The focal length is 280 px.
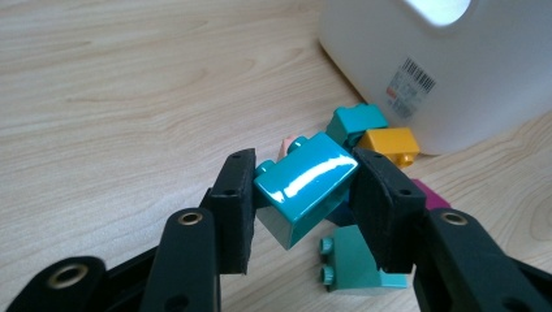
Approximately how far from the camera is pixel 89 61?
213 millimetres

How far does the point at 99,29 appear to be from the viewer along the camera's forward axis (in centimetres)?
23.3

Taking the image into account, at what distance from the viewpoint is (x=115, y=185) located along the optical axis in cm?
16.6

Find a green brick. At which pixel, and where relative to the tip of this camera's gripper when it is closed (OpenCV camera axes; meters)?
[354,264], offset (0.030, 0.047, 0.028)

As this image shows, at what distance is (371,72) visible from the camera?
20.6 cm

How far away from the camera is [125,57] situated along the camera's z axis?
22.1 cm

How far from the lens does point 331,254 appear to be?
0.16 meters

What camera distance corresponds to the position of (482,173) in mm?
217

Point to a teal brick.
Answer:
(306, 189)

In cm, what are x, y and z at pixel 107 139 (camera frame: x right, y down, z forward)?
(-10.9, -1.1, 18.1)

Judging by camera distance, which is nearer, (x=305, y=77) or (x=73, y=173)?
(x=73, y=173)

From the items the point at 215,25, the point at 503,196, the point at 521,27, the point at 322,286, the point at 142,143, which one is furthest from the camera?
the point at 215,25

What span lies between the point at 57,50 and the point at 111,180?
126 millimetres

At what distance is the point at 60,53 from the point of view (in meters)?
0.21

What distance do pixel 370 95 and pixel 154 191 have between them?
0.545 feet

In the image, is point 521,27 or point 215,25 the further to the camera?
point 215,25

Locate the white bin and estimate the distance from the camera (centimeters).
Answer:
(443, 72), 15.7 centimeters

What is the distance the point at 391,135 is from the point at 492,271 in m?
0.14

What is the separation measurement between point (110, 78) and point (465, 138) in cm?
25.3

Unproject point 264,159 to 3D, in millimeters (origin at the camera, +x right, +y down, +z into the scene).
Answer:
(-8, 2, 193)
